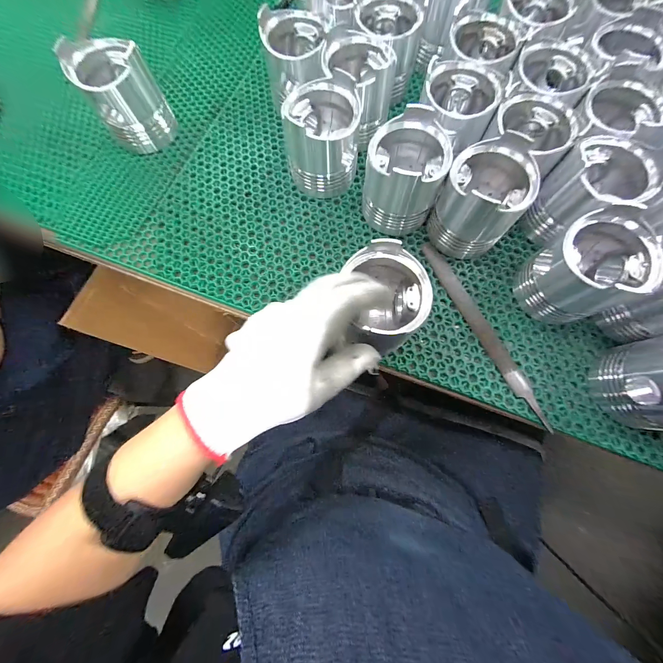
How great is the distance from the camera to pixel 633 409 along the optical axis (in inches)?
10.56

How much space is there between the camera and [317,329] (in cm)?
18.9

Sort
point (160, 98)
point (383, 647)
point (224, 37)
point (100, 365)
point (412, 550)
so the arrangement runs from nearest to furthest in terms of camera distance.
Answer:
point (383, 647) → point (412, 550) → point (160, 98) → point (224, 37) → point (100, 365)

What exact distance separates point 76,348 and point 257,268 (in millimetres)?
417

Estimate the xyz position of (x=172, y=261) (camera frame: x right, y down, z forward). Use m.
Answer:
(-0.194, -0.086, 0.349)

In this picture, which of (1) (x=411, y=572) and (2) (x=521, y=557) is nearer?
(1) (x=411, y=572)

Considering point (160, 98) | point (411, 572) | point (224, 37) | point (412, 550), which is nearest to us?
point (411, 572)

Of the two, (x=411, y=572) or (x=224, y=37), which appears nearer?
(x=411, y=572)

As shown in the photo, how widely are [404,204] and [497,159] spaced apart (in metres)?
0.099

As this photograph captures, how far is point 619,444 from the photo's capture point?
29.0 cm

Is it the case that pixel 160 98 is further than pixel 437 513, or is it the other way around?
pixel 160 98

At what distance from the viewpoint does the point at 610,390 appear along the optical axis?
11.20 inches

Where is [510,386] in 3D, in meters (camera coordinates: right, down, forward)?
(0.191, 0.058, 0.305)

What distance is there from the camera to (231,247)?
0.355m

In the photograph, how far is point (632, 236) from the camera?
262 mm

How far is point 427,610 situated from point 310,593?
66 mm

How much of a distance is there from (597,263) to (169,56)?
64.6 cm

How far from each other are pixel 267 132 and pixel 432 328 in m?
0.351

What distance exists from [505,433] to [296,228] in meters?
0.425

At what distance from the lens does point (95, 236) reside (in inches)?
14.14

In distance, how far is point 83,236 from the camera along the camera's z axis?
35.9cm

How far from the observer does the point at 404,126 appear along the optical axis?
283mm

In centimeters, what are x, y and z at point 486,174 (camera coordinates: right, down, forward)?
(17.3, -17.5, 31.9)
